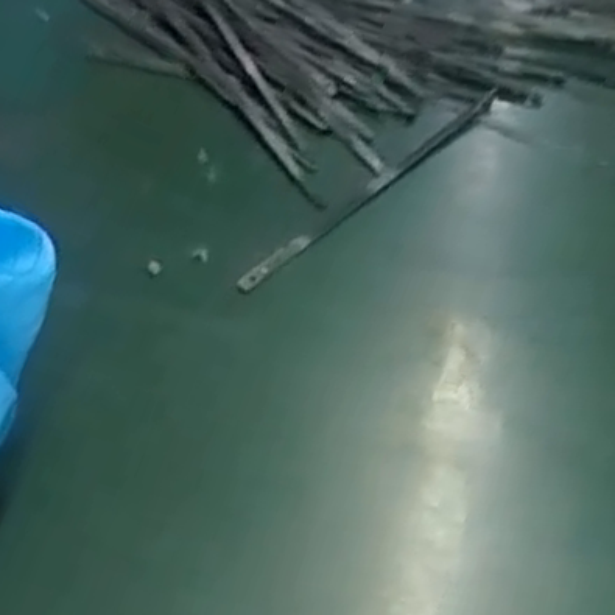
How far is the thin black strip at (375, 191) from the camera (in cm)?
35.1
